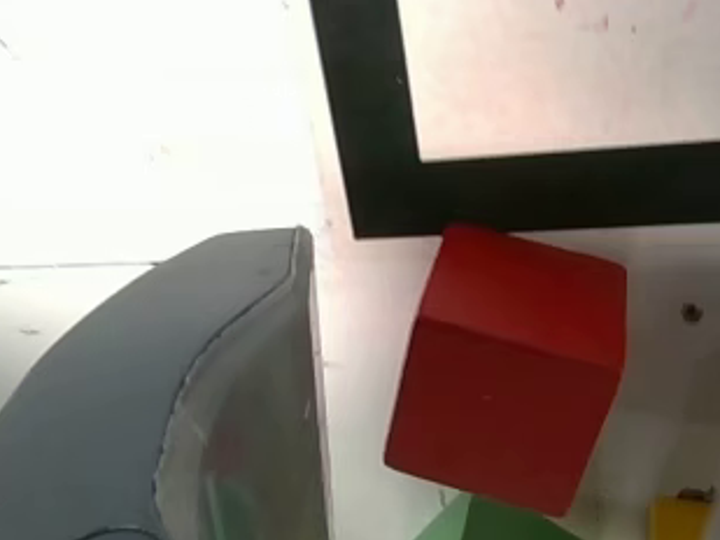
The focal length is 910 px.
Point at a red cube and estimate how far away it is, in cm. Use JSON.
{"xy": [513, 361], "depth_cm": 16.9}
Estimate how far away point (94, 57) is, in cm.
20.7
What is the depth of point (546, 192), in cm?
19.3
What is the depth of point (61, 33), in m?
0.207
